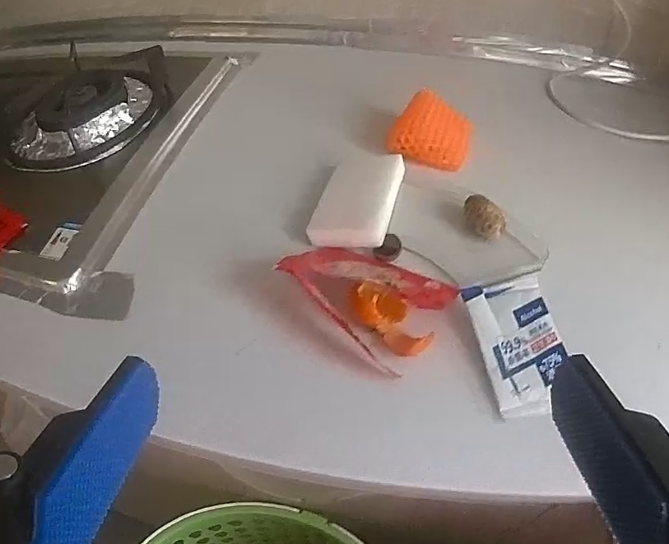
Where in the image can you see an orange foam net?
[434, 134]

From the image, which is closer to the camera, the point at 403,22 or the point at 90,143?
the point at 90,143

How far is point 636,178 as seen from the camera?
48.2cm

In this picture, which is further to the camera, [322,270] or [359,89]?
[359,89]

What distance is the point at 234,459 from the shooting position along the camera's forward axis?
1.014 ft

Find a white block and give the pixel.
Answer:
[360,200]

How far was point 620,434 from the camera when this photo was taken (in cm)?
7.8

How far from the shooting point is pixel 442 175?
1.589ft

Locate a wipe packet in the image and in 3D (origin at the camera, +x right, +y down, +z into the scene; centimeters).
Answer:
(520,348), at (13.5, 5.8, 35.1)

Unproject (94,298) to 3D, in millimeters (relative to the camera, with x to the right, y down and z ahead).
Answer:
(-200, 25, 390)

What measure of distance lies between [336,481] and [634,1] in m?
0.69

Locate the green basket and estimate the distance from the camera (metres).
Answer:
(191, 537), 0.436 metres

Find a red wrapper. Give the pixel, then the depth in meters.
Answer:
(355, 270), 0.369 meters

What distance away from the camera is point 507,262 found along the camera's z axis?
41.0 centimetres

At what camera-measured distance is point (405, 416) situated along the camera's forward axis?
0.33m

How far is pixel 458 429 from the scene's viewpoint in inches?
12.52

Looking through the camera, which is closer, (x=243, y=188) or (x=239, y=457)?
(x=239, y=457)

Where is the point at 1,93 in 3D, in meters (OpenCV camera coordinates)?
(-0.524, -0.262, 0.630)

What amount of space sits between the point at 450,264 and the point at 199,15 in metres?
0.57

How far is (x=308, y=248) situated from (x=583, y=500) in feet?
0.95

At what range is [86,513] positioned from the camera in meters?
0.08

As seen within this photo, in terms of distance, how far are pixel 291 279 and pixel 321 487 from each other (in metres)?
0.16
